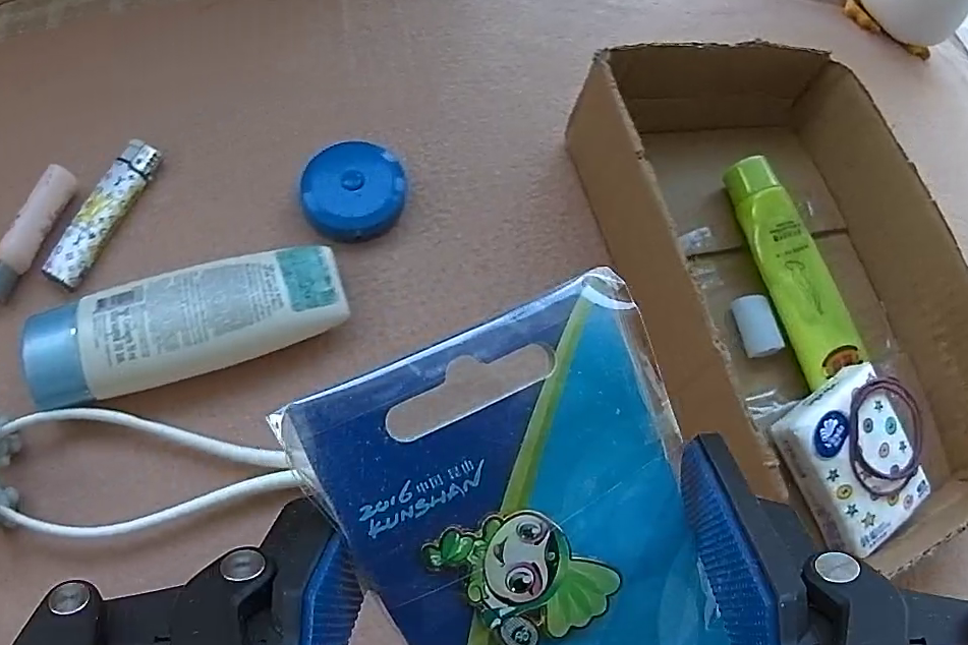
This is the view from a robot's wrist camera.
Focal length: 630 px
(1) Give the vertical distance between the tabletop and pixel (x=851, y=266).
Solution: roughly 0mm
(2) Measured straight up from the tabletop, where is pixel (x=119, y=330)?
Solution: roughly 29mm
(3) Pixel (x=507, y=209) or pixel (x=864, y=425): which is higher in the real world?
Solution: pixel (x=864, y=425)
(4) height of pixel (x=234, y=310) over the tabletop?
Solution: roughly 24mm
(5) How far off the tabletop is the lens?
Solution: roughly 253mm
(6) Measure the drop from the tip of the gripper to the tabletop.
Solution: roughly 125mm
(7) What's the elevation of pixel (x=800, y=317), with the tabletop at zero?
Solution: roughly 21mm
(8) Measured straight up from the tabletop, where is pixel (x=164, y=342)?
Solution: roughly 26mm
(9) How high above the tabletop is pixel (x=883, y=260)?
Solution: roughly 18mm
